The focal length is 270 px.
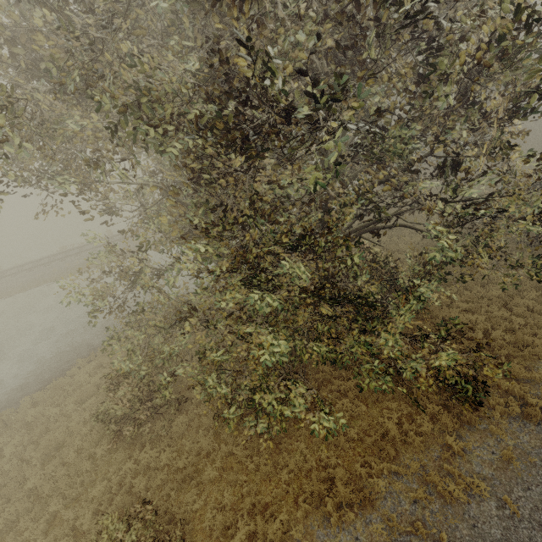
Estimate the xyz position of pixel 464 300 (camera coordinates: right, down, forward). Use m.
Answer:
(9.73, 1.47, 13.62)

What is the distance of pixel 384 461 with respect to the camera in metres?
8.99

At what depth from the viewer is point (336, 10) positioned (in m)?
3.85

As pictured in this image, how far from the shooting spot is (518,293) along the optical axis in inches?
532

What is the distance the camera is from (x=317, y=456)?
9.30 meters

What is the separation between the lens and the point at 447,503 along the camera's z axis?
7793 mm

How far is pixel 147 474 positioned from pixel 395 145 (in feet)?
42.6

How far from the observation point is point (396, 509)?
7.89 metres

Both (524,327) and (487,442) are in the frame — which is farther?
(524,327)

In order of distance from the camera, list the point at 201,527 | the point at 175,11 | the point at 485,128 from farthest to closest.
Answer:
1. the point at 201,527
2. the point at 485,128
3. the point at 175,11

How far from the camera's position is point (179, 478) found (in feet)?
30.5

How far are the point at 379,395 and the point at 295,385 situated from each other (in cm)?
470

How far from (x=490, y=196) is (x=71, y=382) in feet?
63.3

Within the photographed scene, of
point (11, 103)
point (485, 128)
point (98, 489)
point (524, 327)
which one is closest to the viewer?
point (11, 103)

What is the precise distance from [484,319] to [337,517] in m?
10.6

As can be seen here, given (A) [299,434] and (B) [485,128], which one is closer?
(B) [485,128]

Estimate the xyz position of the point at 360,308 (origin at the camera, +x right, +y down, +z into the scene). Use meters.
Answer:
(2.86, 1.21, 8.68)

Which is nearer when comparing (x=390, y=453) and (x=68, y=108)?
(x=68, y=108)

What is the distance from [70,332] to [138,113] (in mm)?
19262

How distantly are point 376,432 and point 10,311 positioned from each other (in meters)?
28.1

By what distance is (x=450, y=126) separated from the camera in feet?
18.9

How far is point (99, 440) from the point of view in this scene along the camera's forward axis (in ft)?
37.5
